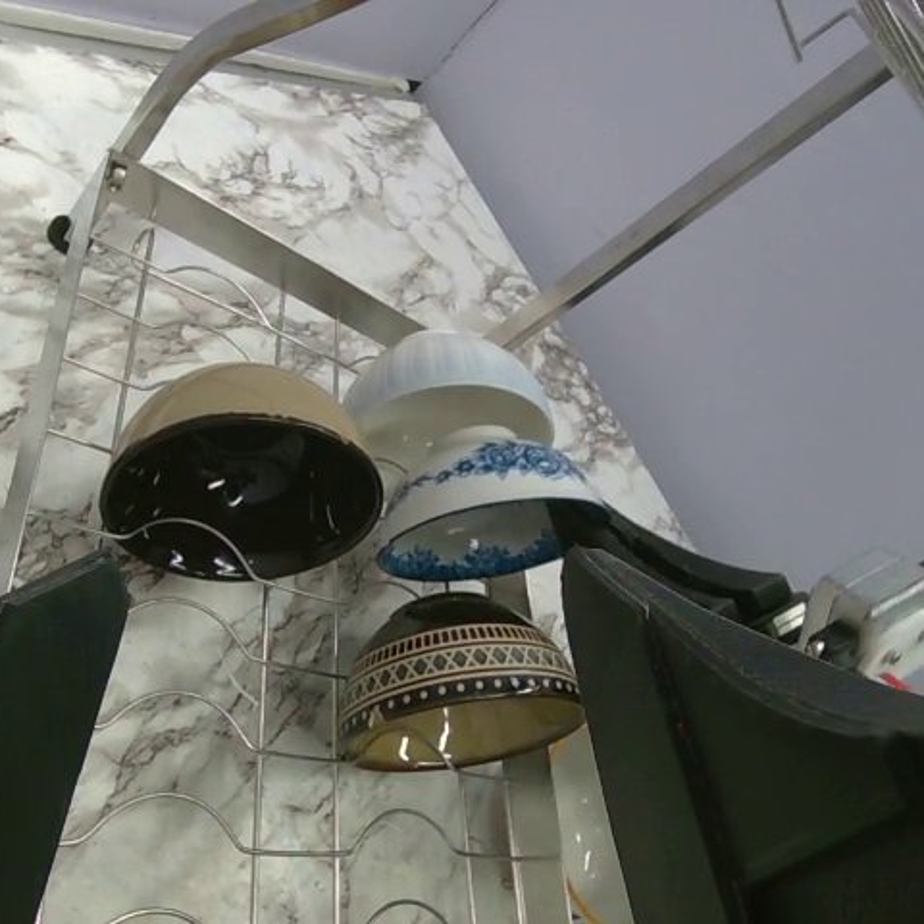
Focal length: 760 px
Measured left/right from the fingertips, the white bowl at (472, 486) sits 0.050 metres right.
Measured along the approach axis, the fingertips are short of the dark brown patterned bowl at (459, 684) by 0.043 metres.
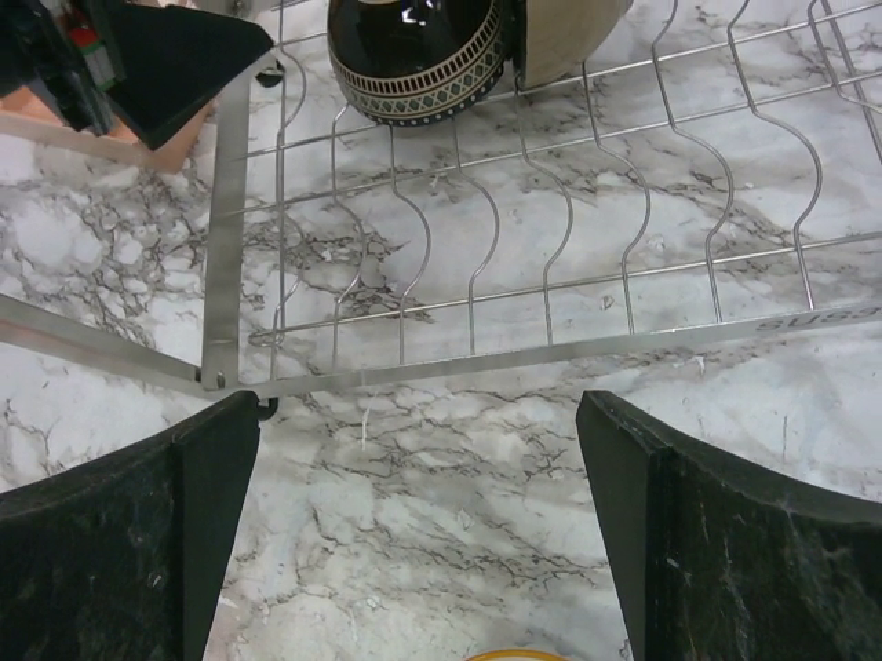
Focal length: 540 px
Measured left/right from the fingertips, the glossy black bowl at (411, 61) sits 0.007 metres left.
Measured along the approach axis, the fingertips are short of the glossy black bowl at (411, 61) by 0.213 metres.
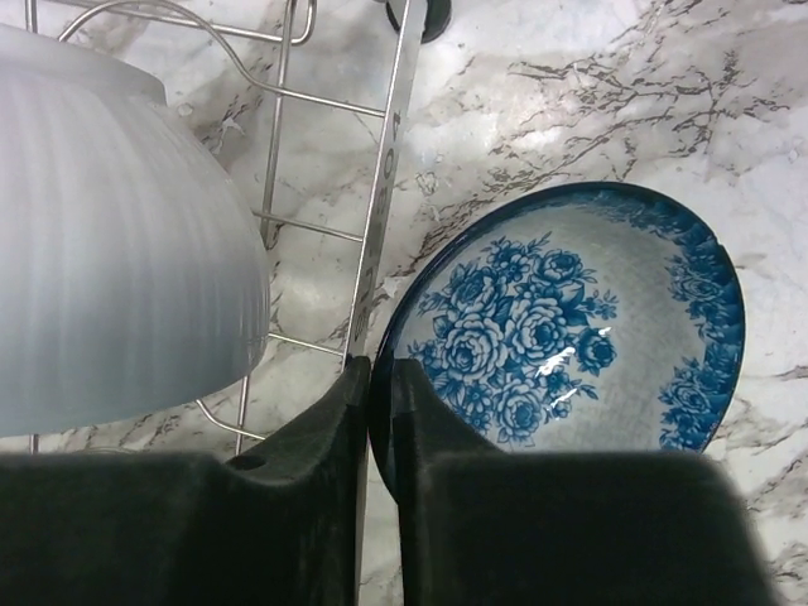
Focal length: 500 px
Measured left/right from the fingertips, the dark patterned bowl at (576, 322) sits 0.064 metres right.
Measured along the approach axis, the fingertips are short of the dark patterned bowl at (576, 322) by 0.019 metres.
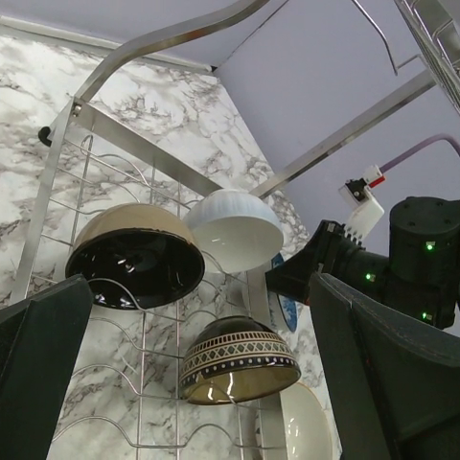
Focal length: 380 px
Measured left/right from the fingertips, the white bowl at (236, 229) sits 0.028 metres right.
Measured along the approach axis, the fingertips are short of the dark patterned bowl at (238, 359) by 0.035 metres.
